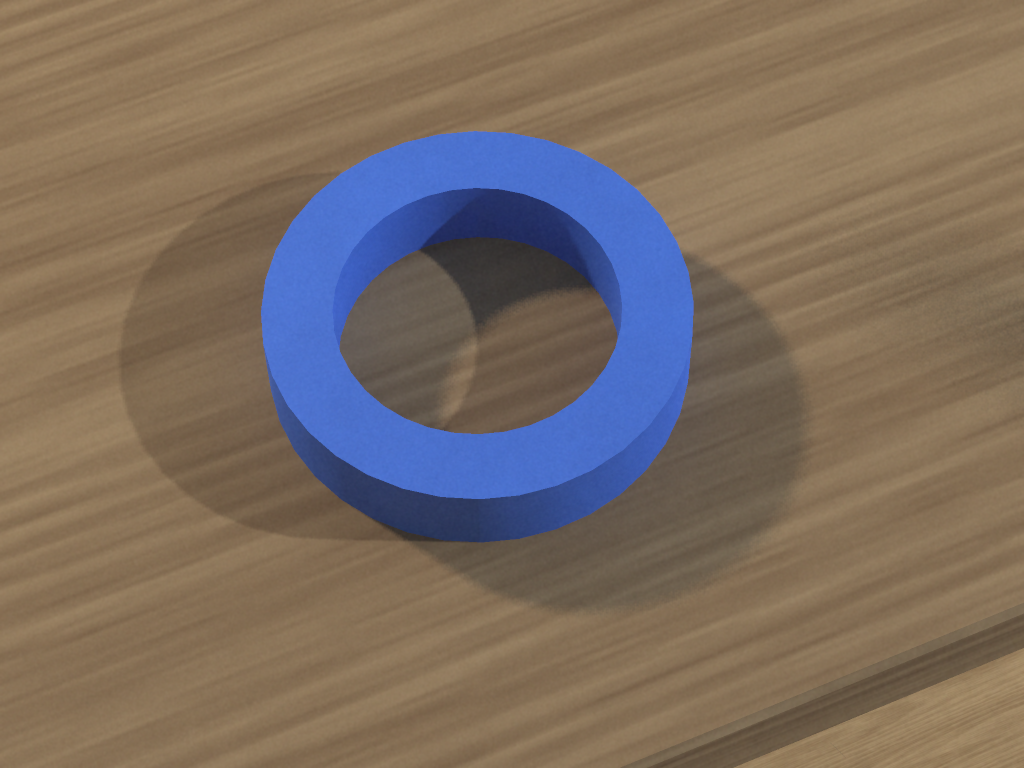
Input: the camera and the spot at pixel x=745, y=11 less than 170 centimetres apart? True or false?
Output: true
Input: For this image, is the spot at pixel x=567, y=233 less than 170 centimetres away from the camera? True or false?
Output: true
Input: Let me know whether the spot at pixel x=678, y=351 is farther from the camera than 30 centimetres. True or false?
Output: true
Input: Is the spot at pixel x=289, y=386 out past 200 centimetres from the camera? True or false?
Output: false
